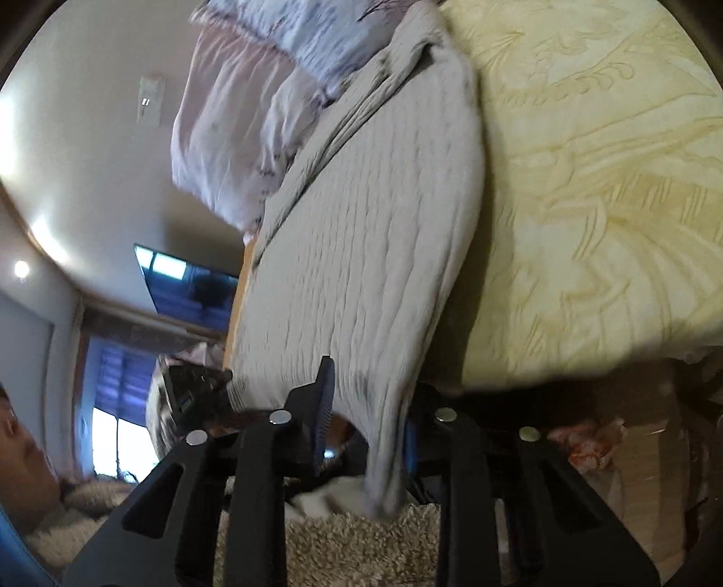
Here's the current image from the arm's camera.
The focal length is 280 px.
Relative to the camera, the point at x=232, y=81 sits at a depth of 368 millimetres.
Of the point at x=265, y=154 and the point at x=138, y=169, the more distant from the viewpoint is the point at x=138, y=169.
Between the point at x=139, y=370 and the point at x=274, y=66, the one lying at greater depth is the point at x=139, y=370.
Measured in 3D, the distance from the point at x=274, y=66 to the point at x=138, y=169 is 706 millimetres.
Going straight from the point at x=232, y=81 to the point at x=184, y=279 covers 947 millimetres.
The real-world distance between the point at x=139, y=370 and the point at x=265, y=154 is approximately 4049 millimetres.
